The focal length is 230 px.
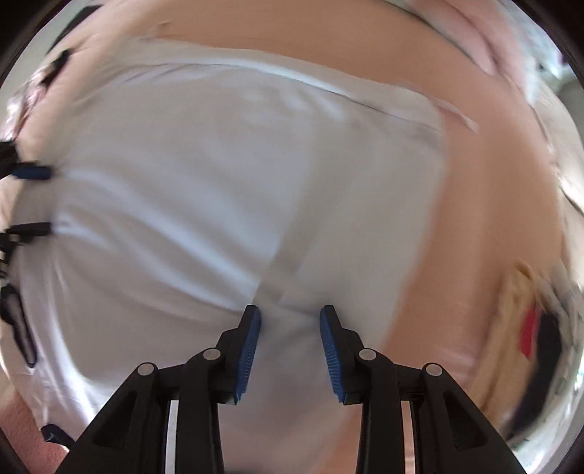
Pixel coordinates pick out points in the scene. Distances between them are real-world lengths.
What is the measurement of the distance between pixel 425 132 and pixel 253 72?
0.151 m

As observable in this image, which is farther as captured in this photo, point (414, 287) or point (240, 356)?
point (414, 287)

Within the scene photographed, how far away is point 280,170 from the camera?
0.422 ft

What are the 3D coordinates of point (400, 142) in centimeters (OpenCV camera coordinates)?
(8.0, -8.3, 14.1)

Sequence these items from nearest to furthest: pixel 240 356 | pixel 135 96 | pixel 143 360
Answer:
1. pixel 240 356
2. pixel 143 360
3. pixel 135 96

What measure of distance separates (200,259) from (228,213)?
0.030 meters

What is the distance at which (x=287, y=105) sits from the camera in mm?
138

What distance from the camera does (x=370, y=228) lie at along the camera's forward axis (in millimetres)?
130

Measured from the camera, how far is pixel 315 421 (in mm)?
114

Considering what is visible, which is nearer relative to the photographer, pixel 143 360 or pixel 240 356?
pixel 240 356

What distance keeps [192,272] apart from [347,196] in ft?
0.333

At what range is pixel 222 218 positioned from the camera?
4.85 inches

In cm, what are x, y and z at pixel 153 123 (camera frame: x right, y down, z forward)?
(-11.1, -10.2, 13.1)

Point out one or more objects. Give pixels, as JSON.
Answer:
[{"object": "stitched band", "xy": [280, 66]}]

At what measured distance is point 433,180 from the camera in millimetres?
140

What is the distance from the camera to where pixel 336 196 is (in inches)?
5.12

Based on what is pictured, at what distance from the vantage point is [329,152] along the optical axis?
0.435 feet

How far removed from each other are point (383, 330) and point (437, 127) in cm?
17.6
